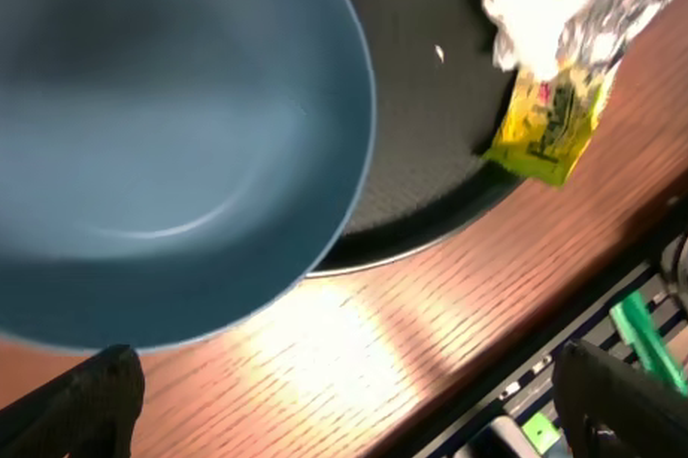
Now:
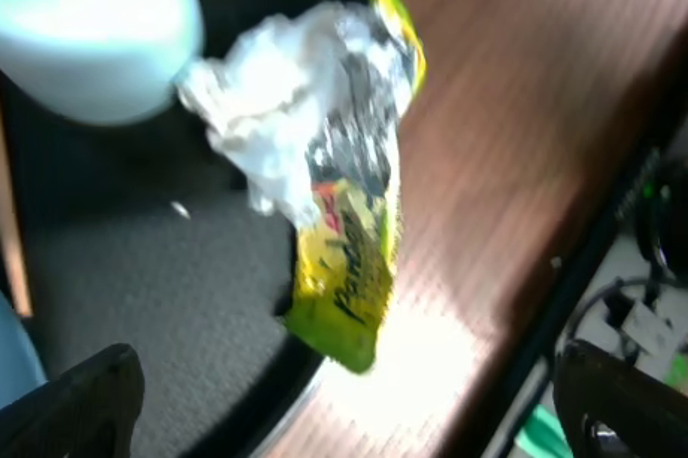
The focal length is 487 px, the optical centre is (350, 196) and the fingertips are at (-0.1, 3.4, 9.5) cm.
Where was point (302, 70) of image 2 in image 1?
out of view
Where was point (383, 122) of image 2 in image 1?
[625, 23]
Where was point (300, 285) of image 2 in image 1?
[502, 134]
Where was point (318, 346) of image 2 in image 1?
[514, 170]
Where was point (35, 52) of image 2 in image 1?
out of view
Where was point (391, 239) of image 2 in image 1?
[599, 105]
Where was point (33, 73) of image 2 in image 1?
out of view
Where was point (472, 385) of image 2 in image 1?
[585, 264]
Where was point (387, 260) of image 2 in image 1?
[592, 119]
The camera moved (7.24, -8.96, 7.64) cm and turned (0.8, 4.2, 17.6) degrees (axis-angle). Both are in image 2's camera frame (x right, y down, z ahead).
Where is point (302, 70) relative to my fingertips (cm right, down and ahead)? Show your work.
Match in image 1: out of view, so can't triangulate
Depth ~ 17.7 cm
Right of the camera = (x - centre x) * depth / focal length = (302 - 350) * 17.7 / 487 = -1.7 cm
Down from the camera = (y - centre y) * depth / focal length = (70 - 196) * 17.7 / 487 = -4.6 cm
Offset = (right, down, depth) - fingertips = (-1.7, -4.6, 17.7) - (-0.1, 3.4, 9.5) = (-1.6, -8.0, 8.2) cm
Between the fingers? no
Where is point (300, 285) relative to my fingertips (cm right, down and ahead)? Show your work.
Match in image 1: (502, 134)
Lens distortion: small
Without the rotation = (502, 134) rotated by (-0.8, -4.2, -17.6) degrees = (440, 105)
Shift in y = 105 - 285 = -180 px
Pixels from centre = 105 - 196 = -91 px
Depth = (focal length * move down - pixels from centre * move ahead) / shift = (487 * (-8.96) - (-91) * 7.64) / (-180) = (-4363.52 - (-695.24)) / (-180) = -3668.28 / (-180) = 20.4 cm
Right of the camera = (x - centre x) * depth / focal length = (300 - 350) * 20.4 / 487 = -2.1 cm
Down from the camera = (y - centre y) * depth / focal length = (285 - 196) * 20.4 / 487 = 3.7 cm
Offset = (right, down, depth) - fingertips = (-2.1, 3.7, 20.4) - (-0.1, 3.4, 9.5) = (-2.0, 0.3, 10.9) cm
Between the fingers? no
